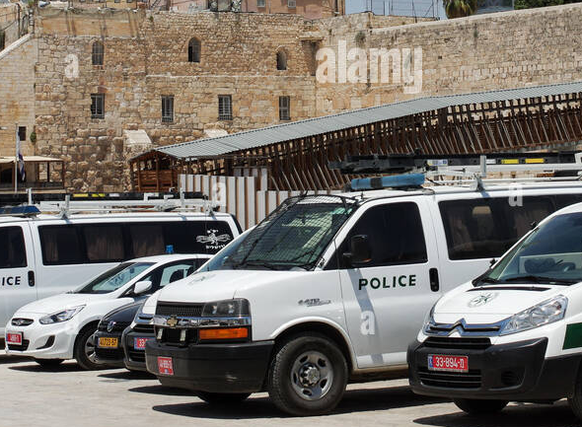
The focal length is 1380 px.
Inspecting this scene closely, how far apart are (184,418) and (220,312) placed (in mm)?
958

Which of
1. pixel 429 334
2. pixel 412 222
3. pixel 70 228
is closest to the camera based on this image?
pixel 429 334

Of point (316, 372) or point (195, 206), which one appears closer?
point (316, 372)

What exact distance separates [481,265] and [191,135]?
37318 millimetres

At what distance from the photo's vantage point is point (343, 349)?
1172 centimetres

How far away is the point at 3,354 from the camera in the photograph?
18805 millimetres

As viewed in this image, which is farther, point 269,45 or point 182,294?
point 269,45

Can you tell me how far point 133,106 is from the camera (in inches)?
1907

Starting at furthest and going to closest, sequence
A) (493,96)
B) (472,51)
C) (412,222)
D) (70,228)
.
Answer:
(472,51)
(493,96)
(70,228)
(412,222)

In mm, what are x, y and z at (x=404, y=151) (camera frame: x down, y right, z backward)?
(-1395, 2565, -30963)

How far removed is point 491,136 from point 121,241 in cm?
1514

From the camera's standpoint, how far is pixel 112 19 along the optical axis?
163 feet

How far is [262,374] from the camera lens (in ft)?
37.3

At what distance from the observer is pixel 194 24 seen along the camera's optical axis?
49630mm

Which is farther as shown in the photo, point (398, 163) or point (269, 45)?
point (269, 45)

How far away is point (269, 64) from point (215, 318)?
39.8m

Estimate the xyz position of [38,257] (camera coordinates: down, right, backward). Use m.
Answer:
(0.55, -3.15, -17.54)

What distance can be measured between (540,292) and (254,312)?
250 cm

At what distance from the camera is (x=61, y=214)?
58.3 feet

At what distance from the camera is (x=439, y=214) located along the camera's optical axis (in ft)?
40.0

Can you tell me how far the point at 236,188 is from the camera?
2939 centimetres

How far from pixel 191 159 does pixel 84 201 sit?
1213cm

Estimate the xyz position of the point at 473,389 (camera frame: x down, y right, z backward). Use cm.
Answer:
(124, 130, -983)
